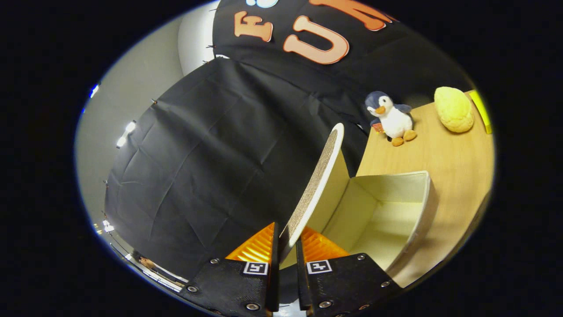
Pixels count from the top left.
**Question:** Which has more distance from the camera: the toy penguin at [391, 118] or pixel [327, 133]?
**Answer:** pixel [327, 133]

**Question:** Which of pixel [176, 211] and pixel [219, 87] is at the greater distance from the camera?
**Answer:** pixel [219, 87]

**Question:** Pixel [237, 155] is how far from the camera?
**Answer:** 744 mm

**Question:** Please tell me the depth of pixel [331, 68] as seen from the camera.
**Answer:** 597 mm

